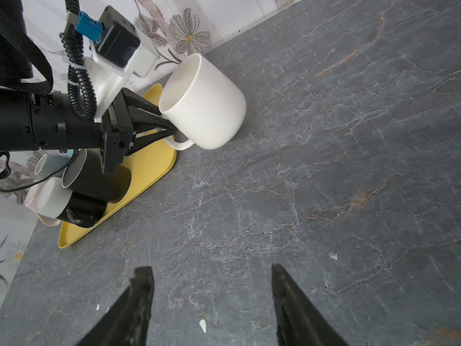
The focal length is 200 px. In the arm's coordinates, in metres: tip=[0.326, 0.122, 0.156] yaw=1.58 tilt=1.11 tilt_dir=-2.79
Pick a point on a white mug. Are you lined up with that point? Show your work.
White mug: at (202, 101)
Spot straight below the gripper: (290, 283)
Gap right in the image ≈ -0.035 m
Gap up in the image ≈ 0.169 m
Image right, in the arm's axes = (cos(yaw), sin(yaw)) = (cos(1.58), sin(1.58)) = (-0.009, 1.000)
Image up, in the arm's axes = (-sin(yaw), cos(yaw)) = (-1.000, -0.009)
Move = gap right × image right + gap up × image up = -0.035 × (-0.009, 1.000) + 0.169 × (-1.000, -0.009) = (-0.169, -0.037) m
New position = tip + move = (0.326, 0.122) + (-0.169, -0.037) = (0.157, 0.085) m
Distance to move = √((-0.169)² + (-0.037)²) = 0.173 m
Lined up (within 0.02 m)? 0.173 ≥ 0.02, so no
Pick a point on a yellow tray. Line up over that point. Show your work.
Yellow tray: at (150, 163)
Spot straight below the gripper: (290, 283)
Gap right in the image ≈ -0.238 m
Gap up in the image ≈ 0.207 m
Image right, in the arm's axes = (cos(yaw), sin(yaw)) = (cos(1.58), sin(1.58)) = (-0.009, 1.000)
Image up, in the arm's axes = (-sin(yaw), cos(yaw)) = (-1.000, -0.009)
Move = gap right × image right + gap up × image up = -0.238 × (-0.009, 1.000) + 0.207 × (-1.000, -0.009) = (-0.205, -0.240) m
New position = tip + move = (0.326, 0.122) + (-0.205, -0.240) = (0.121, -0.118) m
Distance to move = √((-0.205)² + (-0.240)²) = 0.316 m
Lined up before the move (within 0.02 m)? 0.316 ≥ 0.02, so no
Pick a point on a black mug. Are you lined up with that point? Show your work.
Black mug: at (84, 179)
Spot straight below the gripper: (290, 283)
Gap right in the image ≈ -0.307 m
Gap up in the image ≈ 0.158 m
Image right, in the arm's axes = (cos(yaw), sin(yaw)) = (cos(1.58), sin(1.58)) = (-0.009, 1.000)
Image up, in the arm's axes = (-sin(yaw), cos(yaw)) = (-1.000, -0.009)
Move = gap right × image right + gap up × image up = -0.307 × (-0.009, 1.000) + 0.158 × (-1.000, -0.009) = (-0.155, -0.308) m
New position = tip + move = (0.326, 0.122) + (-0.155, -0.308) = (0.171, -0.186) m
Distance to move = √((-0.155)² + (-0.308)²) = 0.345 m
Lined up (within 0.02 m)? 0.345 ≥ 0.02, so no
